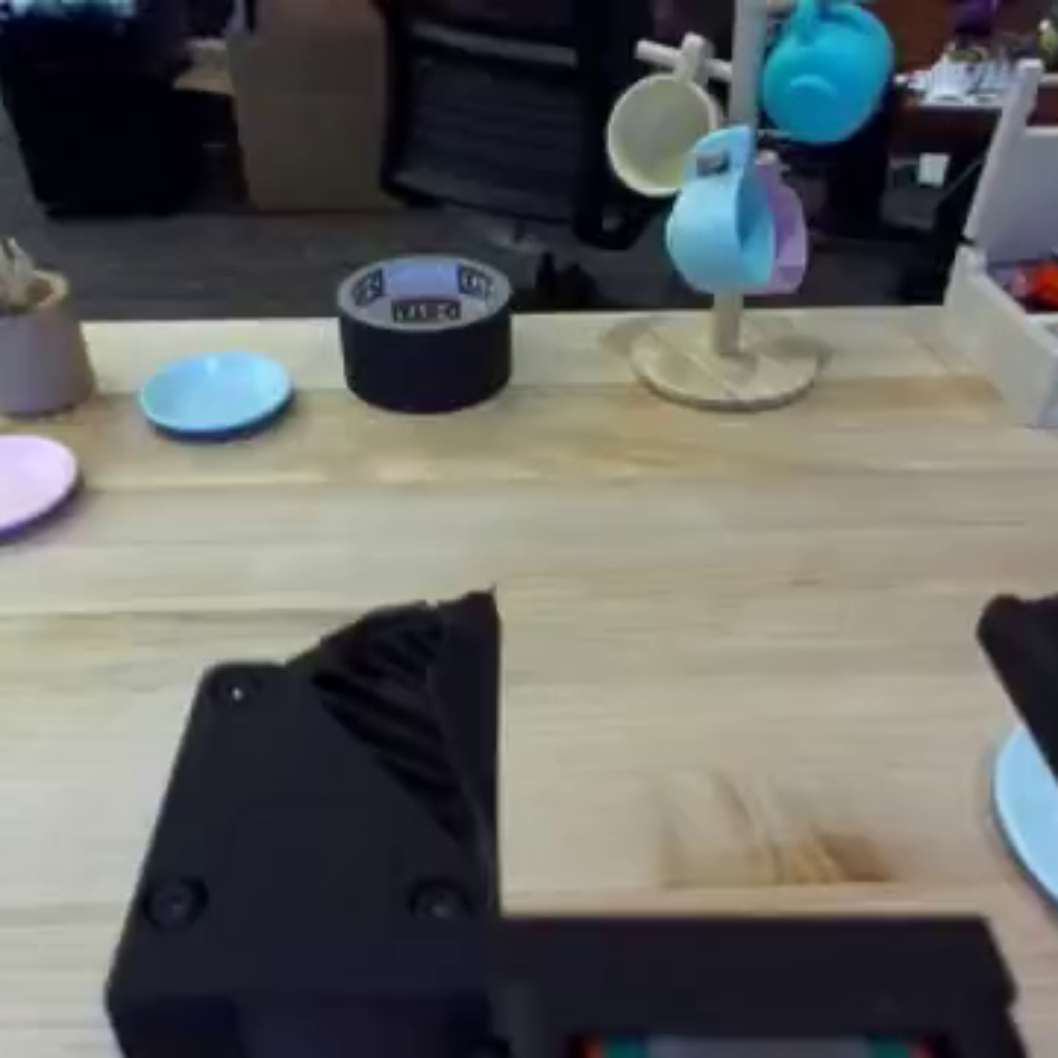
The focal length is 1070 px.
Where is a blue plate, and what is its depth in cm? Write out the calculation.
Pixel: (218, 395)
Opposite edges: (139, 396), (292, 396)
Size in pixels = 292 - 139 = 153 px
Actual size: about 8.1 cm
Distance from the camera = focal length * actual size / size in pixels = 1070 * 8.1 / 153 = 56.6 cm
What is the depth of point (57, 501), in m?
0.495
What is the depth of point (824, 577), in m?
0.455
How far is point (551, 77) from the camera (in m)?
1.544
